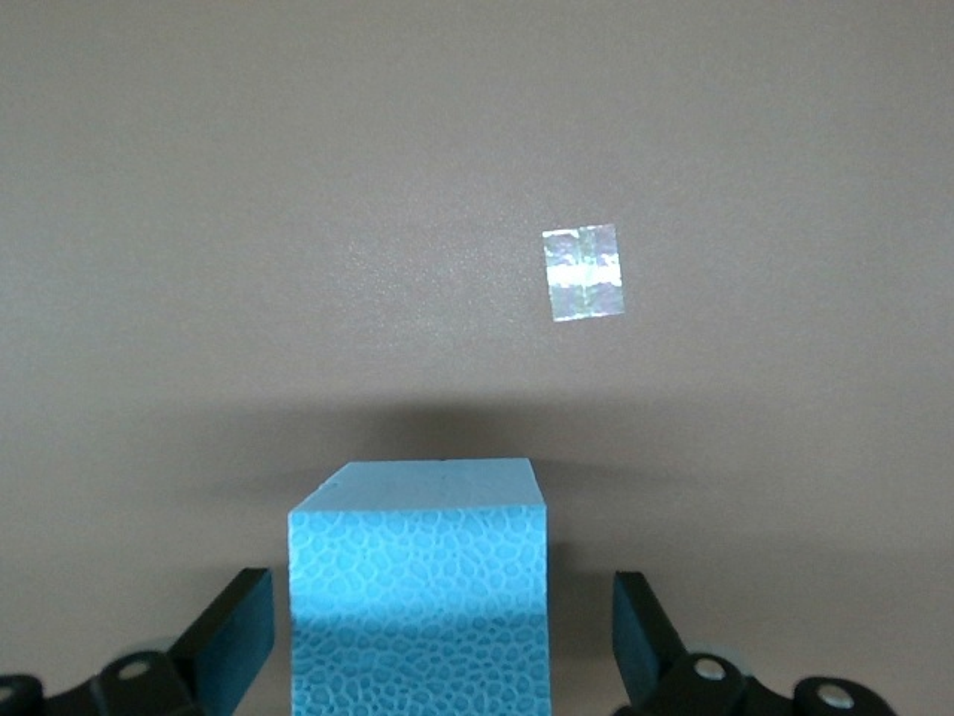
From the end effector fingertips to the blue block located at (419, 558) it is 4 cm.
